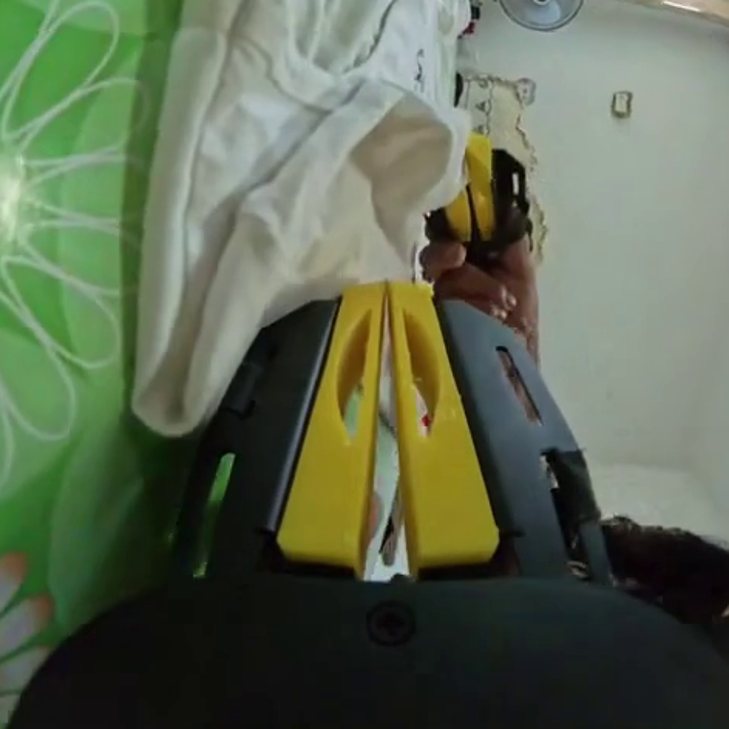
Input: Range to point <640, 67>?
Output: 187.8 centimetres.
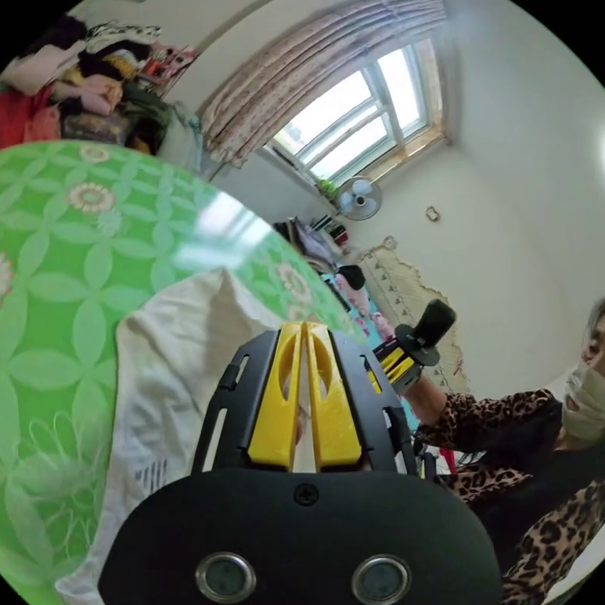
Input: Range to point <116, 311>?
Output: 14.0 centimetres.
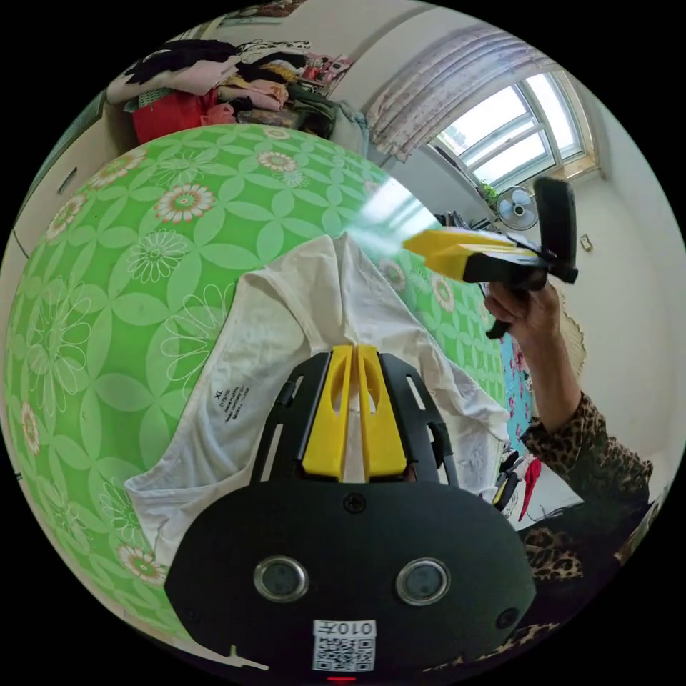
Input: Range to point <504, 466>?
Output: 74.9 centimetres.
